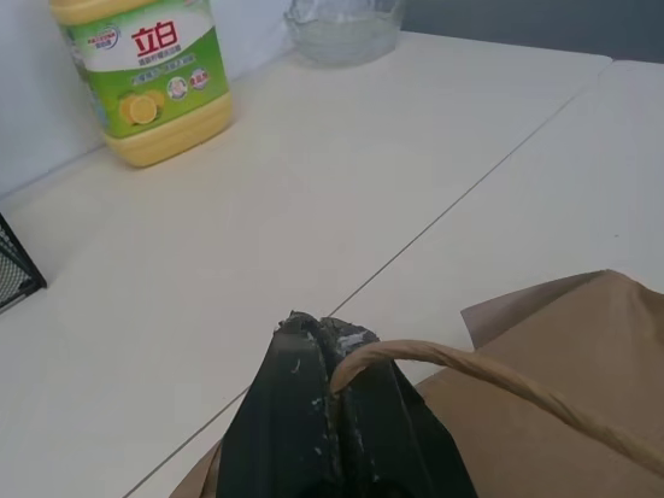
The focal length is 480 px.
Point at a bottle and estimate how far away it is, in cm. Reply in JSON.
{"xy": [146, 54], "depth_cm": 44.3}
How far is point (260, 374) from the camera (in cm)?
7.4
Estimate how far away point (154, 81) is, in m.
0.46
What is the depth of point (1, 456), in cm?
28.4
